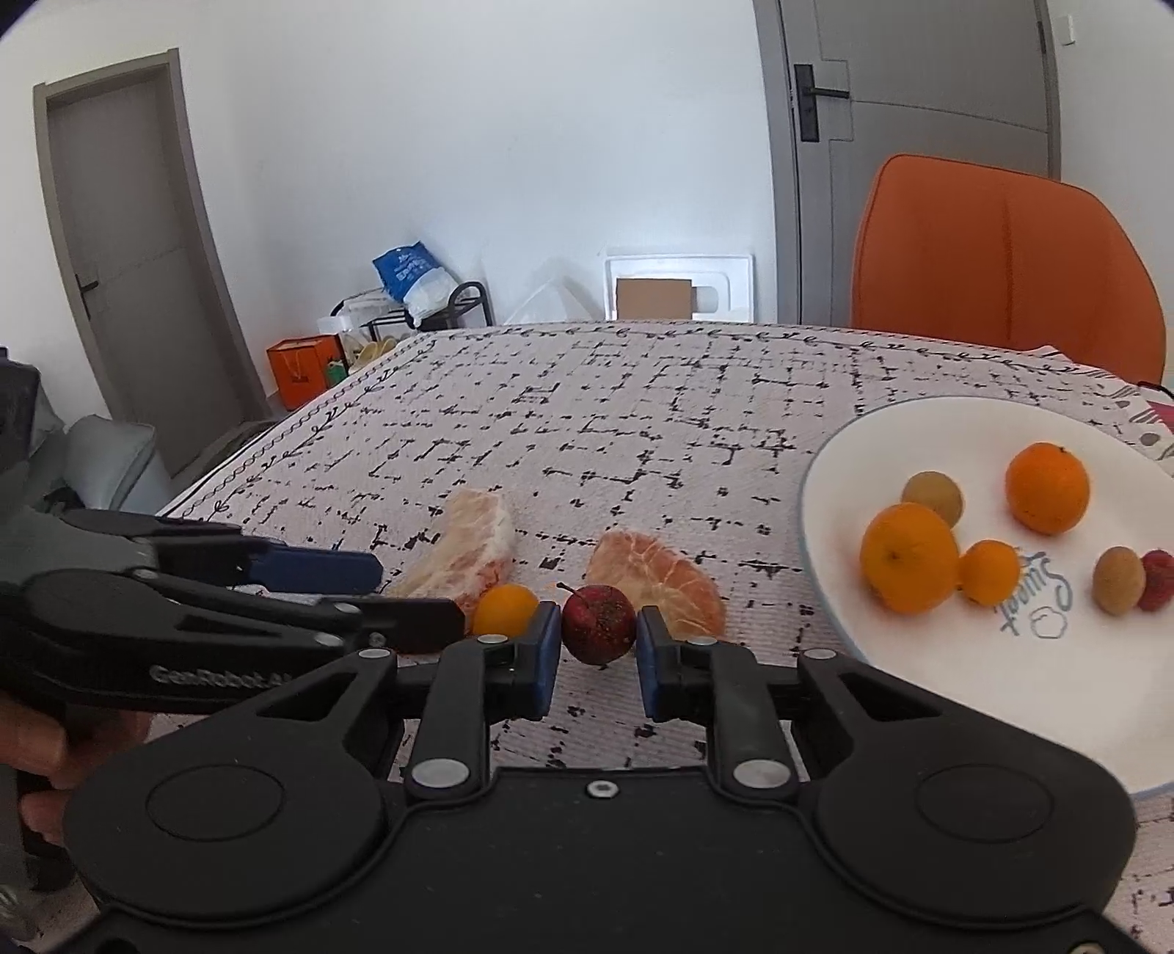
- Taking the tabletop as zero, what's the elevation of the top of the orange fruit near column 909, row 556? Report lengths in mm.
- 40 mm.
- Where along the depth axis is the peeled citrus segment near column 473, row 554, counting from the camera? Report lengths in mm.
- 212 mm.
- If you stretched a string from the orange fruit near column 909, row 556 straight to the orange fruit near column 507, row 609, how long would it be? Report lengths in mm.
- 135 mm.
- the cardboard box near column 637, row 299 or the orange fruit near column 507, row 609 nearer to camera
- The orange fruit.
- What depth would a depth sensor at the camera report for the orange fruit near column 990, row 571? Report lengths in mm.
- 157 mm.
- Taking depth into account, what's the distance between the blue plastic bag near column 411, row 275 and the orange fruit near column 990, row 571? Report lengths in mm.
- 1931 mm.
